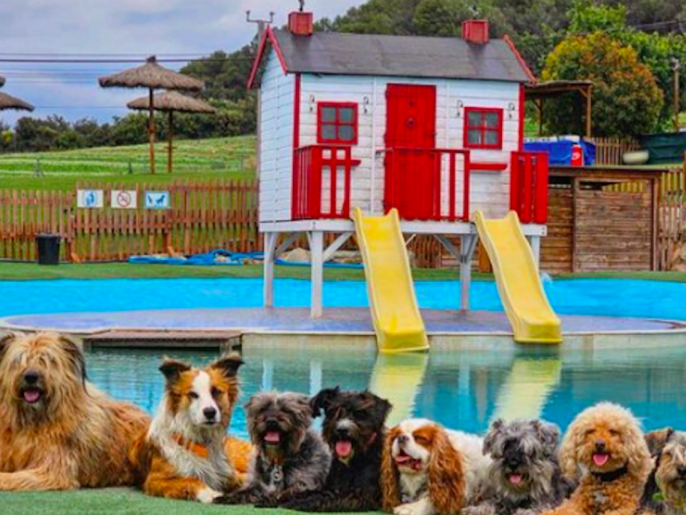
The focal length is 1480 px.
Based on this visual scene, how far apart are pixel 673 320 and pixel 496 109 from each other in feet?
17.4

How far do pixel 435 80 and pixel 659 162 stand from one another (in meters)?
35.4

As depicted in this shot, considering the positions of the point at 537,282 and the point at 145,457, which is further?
the point at 537,282

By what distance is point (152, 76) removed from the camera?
4805cm

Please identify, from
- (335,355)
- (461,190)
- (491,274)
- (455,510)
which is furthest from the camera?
(491,274)

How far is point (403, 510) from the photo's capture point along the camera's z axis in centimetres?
825

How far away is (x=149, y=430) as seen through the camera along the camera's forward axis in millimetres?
9018

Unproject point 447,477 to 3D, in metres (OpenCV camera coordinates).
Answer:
(0.58, 1.23, 8.30)

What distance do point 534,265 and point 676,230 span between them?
16.5 metres

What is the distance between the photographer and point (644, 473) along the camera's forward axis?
7.79 meters

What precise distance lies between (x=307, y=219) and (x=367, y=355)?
4.29 metres

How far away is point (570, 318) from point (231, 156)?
42832mm

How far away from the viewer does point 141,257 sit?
121ft

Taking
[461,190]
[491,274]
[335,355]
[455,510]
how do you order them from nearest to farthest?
[455,510]
[335,355]
[461,190]
[491,274]

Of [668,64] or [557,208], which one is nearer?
[557,208]

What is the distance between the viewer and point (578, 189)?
36830mm

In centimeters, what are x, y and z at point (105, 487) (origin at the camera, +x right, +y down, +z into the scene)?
(-147, 143, 920)

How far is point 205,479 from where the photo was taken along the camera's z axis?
351 inches

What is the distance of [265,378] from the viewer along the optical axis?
56.7 ft

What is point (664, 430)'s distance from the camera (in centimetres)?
776

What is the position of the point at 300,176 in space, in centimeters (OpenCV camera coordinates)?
(-70, -134, 2453)

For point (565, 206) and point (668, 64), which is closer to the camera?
point (565, 206)

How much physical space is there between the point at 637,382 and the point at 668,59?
6134 cm
